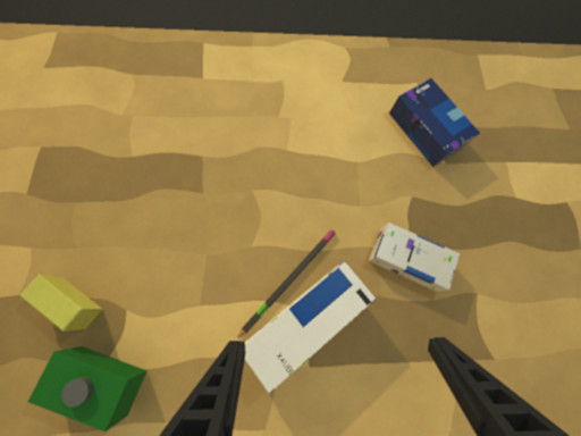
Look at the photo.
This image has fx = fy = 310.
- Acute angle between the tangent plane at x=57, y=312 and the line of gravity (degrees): 90
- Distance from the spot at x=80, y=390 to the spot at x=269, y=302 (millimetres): 168
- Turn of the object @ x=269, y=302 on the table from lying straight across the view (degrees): 48
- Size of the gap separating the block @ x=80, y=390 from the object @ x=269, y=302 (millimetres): 86
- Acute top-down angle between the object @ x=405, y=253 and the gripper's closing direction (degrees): 25
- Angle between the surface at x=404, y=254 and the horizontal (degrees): 0
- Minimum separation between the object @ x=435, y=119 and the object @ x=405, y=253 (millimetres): 98
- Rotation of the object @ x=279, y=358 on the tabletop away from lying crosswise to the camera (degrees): 39
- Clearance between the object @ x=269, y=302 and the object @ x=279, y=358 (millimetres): 6
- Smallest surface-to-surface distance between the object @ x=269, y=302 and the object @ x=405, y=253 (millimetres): 44
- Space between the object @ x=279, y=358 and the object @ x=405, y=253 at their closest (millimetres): 33
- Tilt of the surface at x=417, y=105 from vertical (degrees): 89
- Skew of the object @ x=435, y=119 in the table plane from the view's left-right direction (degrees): 57
